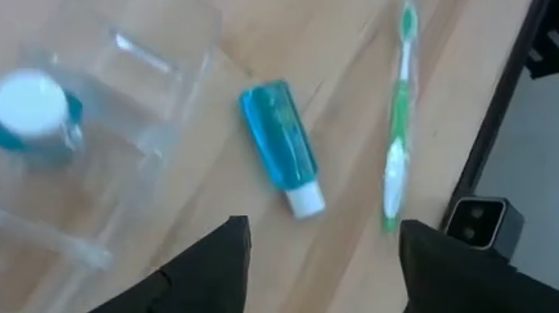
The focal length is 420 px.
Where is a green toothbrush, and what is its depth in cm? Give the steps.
Location: (399, 159)
Edges: (390, 233), (413, 4)
Span in the image = sqrt((413 - 390)**2 + (233 - 4)**2) = 230 px
Actual span ~ 18.4 cm
Distance = focal length * actual span / span in the image = 420 * 18.4 / 230 = 33.6 cm
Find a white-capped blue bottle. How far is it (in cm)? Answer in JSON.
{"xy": [31, 109], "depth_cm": 15.2}
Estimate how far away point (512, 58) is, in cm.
40.3
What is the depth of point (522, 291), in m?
0.067
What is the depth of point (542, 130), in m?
1.669
